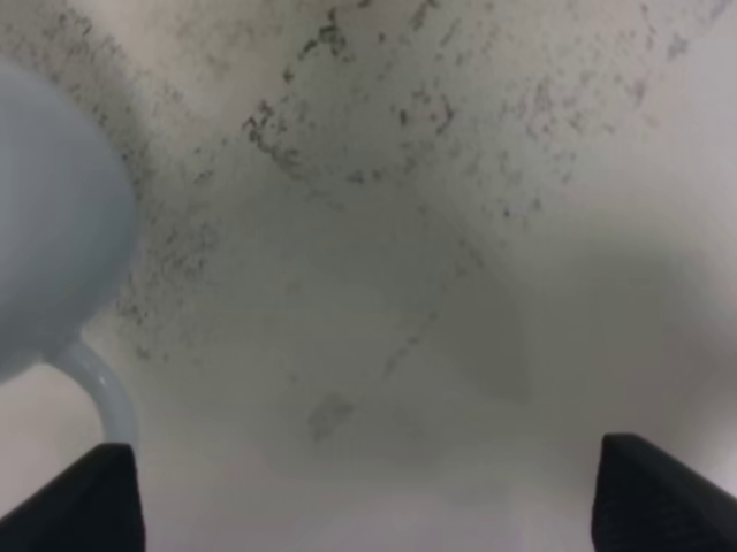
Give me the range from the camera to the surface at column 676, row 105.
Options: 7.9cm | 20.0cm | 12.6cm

12.6cm

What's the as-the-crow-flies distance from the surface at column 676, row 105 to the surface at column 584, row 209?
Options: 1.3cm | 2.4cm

2.4cm

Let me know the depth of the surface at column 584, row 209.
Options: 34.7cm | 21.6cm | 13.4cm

13.4cm

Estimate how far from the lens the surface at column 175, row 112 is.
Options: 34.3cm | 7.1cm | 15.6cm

15.6cm

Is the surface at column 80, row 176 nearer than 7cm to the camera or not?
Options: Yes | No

No

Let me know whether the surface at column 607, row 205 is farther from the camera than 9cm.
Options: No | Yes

Yes

